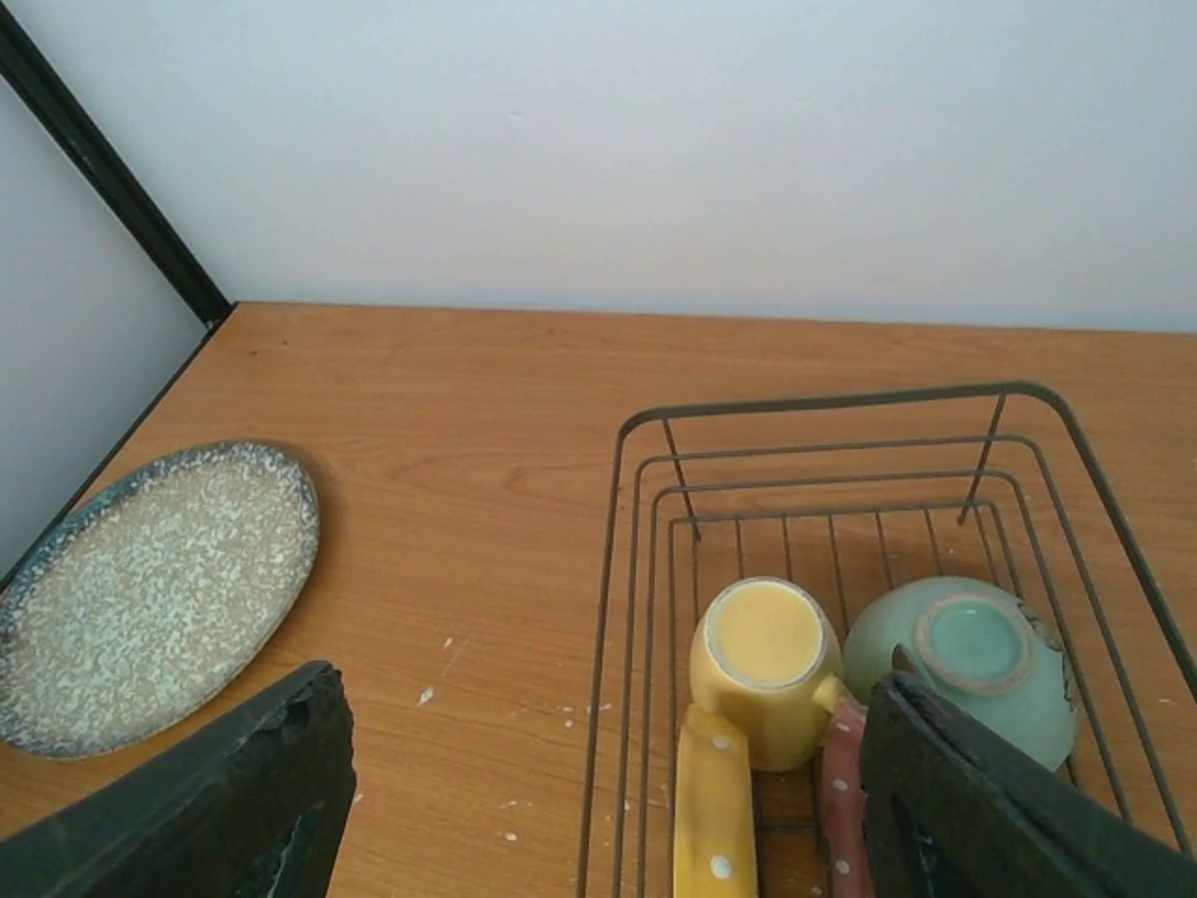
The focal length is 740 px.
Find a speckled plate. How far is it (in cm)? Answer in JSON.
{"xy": [159, 588], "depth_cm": 57.8}
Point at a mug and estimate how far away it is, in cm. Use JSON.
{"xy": [767, 665], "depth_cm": 33.5}
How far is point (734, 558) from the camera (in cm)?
50.4
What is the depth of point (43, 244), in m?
0.704
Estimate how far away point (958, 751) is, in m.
0.071
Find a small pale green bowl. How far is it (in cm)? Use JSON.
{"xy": [969, 637], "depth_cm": 36.3}
